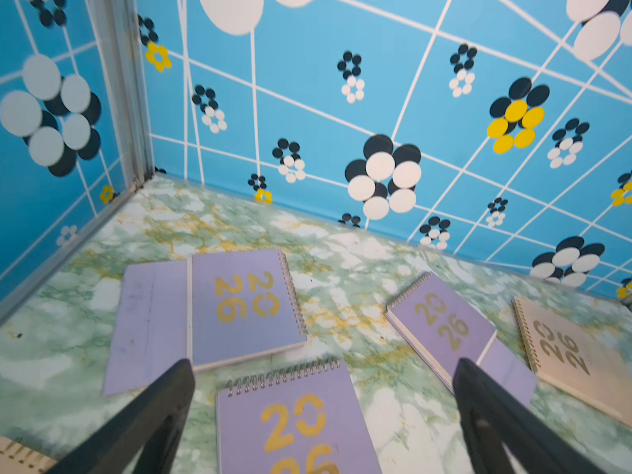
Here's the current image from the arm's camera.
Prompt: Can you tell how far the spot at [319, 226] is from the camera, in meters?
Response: around 0.541 m

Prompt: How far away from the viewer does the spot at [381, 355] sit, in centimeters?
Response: around 38.5 cm

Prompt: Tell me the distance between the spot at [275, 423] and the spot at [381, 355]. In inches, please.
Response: around 6.6 in

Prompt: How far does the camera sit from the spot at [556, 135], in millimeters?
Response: around 455 mm

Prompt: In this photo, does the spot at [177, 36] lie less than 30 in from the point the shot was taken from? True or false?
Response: true

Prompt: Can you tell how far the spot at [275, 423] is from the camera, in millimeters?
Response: around 292 mm

